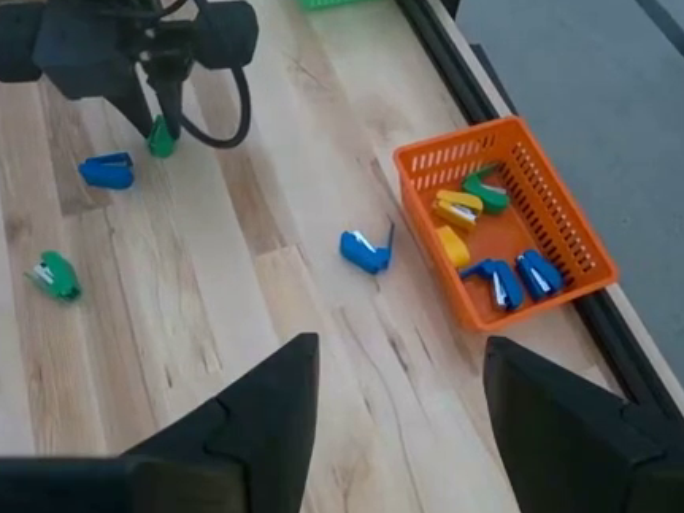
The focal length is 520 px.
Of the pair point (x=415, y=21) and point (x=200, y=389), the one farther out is point (x=415, y=21).
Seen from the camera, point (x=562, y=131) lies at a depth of 1574 mm.
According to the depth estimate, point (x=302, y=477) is 90 mm from the camera.
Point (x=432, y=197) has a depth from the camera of 435 mm.
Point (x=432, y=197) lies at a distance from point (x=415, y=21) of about 205 mm.
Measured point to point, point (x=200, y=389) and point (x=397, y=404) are 140 mm apart.
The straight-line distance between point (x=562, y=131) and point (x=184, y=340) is 1503 mm.
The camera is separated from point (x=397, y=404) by 366 mm.
